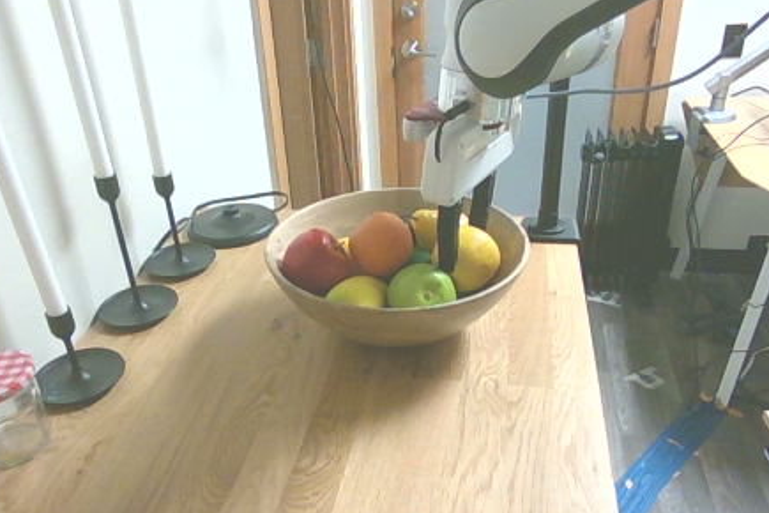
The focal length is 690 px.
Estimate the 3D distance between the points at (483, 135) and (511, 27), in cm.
19.9
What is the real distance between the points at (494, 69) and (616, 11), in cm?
10.1
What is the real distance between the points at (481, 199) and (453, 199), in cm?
14.2
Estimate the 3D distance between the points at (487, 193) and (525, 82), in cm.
26.6
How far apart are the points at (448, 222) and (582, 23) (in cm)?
27.7
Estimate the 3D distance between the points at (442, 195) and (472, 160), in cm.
5.9
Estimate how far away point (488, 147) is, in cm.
75.9
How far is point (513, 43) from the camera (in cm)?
55.2
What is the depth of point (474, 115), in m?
0.708
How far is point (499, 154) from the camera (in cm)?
79.8
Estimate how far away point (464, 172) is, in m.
0.710
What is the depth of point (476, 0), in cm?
56.5
